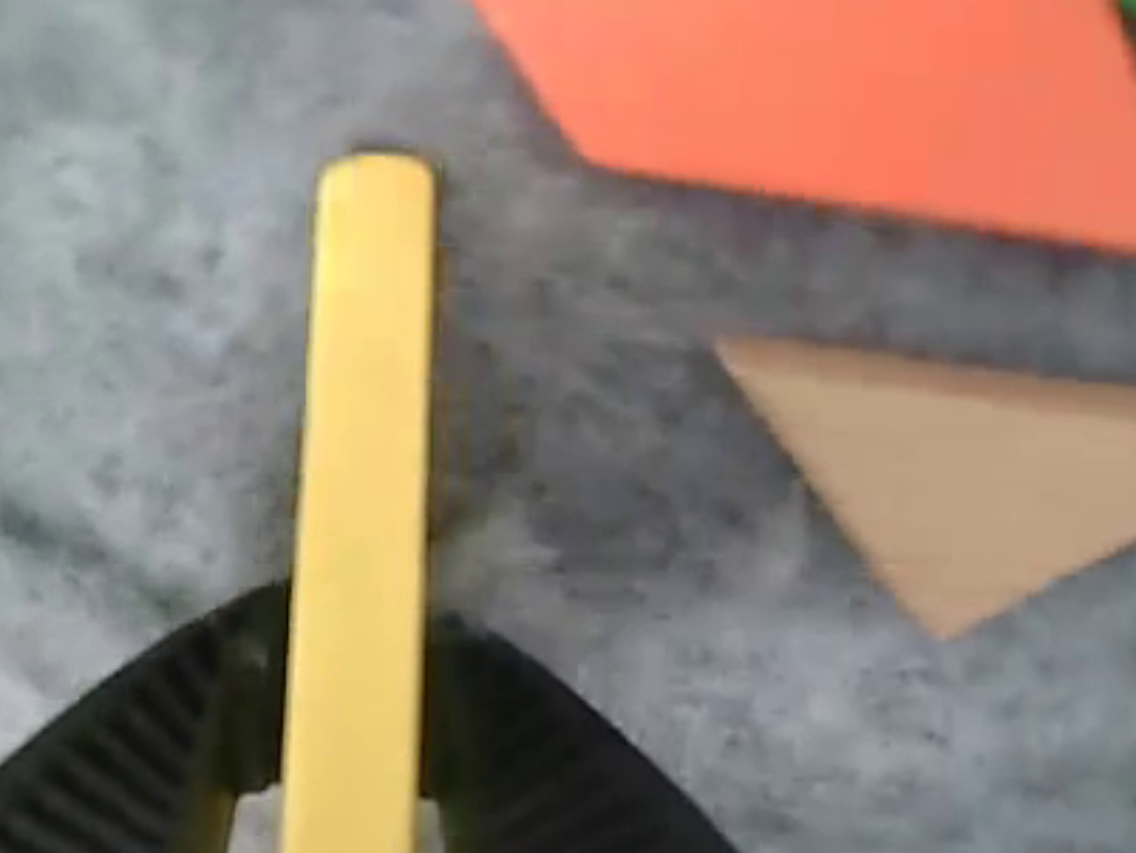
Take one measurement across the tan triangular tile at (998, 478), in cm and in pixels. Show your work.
True span: about 2.1 cm
Edge pixels: (980, 620), (1013, 373)
Span in pixels = sqrt((1013 - 980)^2 + (620 - 373)^2) = 249 px
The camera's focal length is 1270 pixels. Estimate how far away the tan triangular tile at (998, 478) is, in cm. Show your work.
Distance from the camera = focal length * true span / span in pixels = 1270 * 2.1 / 249 = 10.7 cm
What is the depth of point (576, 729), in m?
0.104
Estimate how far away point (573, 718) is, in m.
0.106
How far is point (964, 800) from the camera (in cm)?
12.8
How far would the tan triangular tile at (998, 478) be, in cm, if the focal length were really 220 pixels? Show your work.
Distance from the camera = focal length * true span / span in pixels = 220 * 2.1 / 249 = 1.9 cm
